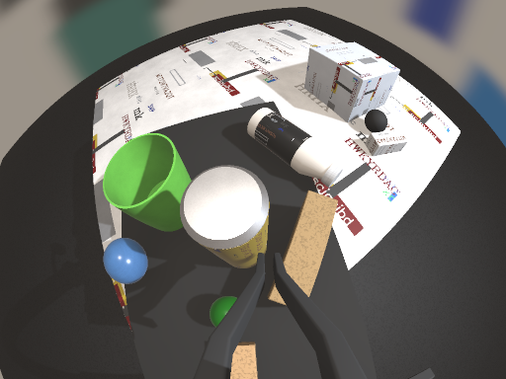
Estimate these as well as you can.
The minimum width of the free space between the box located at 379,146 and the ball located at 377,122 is 8 mm.
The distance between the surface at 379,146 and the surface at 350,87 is 104 mm.
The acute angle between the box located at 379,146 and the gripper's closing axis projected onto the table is 13 deg.
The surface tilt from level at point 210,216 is 0 deg.
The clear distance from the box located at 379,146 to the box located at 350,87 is 51 mm.
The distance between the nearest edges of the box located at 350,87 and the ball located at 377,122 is 13 mm.
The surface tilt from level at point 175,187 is 88 deg.
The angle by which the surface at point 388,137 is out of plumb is 90 deg.
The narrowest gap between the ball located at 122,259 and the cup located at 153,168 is 25 mm.
